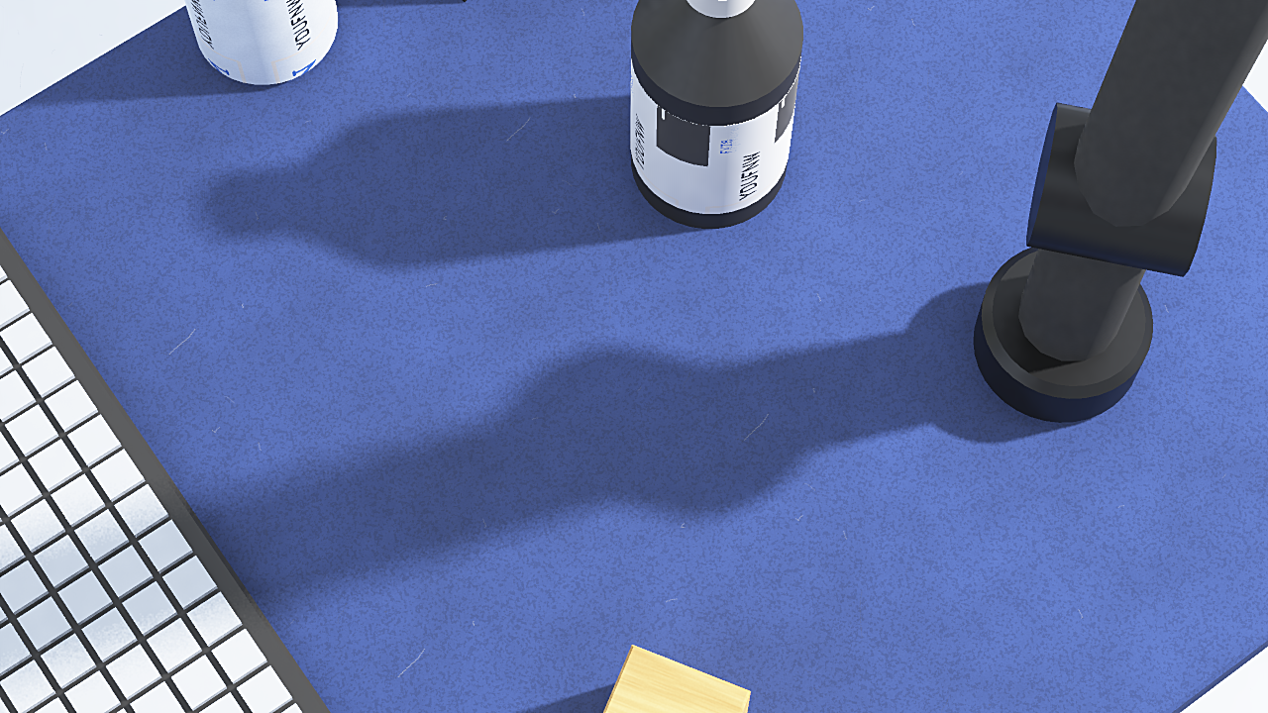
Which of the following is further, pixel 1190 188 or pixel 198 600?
pixel 198 600

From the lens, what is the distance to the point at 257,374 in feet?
3.491

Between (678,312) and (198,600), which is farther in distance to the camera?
(678,312)

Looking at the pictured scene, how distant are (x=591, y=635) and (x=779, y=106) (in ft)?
0.753

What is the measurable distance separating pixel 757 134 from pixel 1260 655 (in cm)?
109.1

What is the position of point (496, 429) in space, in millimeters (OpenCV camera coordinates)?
(-58, 31, 1055)

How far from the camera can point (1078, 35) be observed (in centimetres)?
113.0

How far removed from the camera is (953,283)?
1082mm

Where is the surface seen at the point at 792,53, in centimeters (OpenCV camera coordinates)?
(6.3, -12.1, 99.5)

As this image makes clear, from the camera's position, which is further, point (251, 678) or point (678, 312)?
point (678, 312)

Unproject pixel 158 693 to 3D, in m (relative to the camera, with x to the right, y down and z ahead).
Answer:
(-0.190, 0.135, 0.992)

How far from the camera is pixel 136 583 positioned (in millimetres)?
1010

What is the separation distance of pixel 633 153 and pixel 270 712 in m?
0.286

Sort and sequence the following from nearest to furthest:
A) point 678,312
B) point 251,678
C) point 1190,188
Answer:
1. point 1190,188
2. point 251,678
3. point 678,312

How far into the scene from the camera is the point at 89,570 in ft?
3.330

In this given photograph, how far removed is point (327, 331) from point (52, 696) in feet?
0.638

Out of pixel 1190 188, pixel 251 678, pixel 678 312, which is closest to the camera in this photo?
pixel 1190 188

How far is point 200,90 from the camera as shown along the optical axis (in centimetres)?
111.8

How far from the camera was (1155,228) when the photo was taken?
2.974 ft

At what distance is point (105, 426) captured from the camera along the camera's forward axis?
1036 millimetres

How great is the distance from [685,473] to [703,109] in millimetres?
158

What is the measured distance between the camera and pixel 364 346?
3.508 ft

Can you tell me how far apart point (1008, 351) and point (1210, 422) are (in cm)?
9.8
